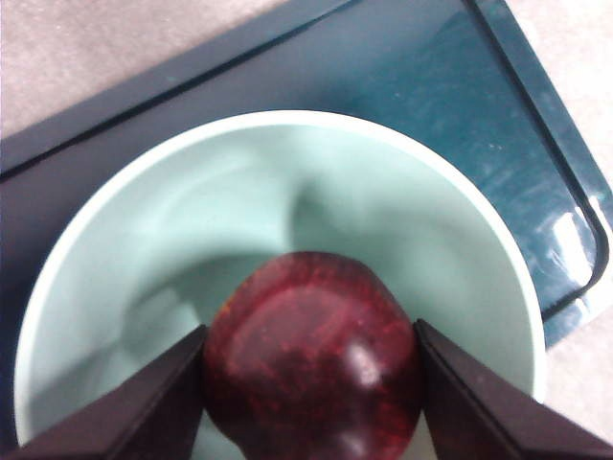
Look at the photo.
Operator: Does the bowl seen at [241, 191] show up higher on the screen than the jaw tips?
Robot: Yes
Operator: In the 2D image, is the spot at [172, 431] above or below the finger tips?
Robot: Below
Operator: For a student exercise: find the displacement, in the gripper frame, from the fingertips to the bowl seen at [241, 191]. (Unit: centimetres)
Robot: Left by 2.3 cm; up by 3.5 cm; forward by 2.6 cm
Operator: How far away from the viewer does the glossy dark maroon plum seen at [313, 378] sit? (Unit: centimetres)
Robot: 8.8 cm
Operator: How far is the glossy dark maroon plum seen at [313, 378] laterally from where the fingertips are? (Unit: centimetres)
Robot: Left by 0.1 cm
